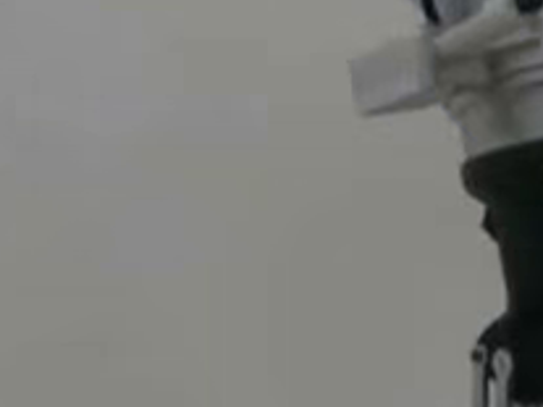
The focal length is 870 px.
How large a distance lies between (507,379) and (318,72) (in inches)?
15.09

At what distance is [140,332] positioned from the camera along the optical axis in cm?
65.7

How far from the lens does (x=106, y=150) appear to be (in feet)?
2.19

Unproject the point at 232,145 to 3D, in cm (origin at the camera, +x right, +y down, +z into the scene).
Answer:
(-3.3, -4.5, 68.6)

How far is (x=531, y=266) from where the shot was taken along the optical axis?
0.37 metres

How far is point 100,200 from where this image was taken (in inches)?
26.07

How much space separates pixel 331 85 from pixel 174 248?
0.597 feet

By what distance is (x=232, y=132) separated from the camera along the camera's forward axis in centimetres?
68.7

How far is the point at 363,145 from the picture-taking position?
70.4cm

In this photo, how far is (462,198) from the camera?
712 mm

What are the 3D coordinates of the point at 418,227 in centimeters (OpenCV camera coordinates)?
(11.5, 2.0, 70.3)

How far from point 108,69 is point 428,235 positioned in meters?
0.28

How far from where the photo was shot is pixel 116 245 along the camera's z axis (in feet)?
2.17

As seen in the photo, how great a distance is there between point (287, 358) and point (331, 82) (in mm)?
222

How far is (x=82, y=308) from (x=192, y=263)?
0.301 feet

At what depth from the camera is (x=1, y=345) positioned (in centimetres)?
63.8

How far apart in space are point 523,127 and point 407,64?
0.05 m

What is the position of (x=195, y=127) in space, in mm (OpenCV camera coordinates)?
(-61, -59, 682)
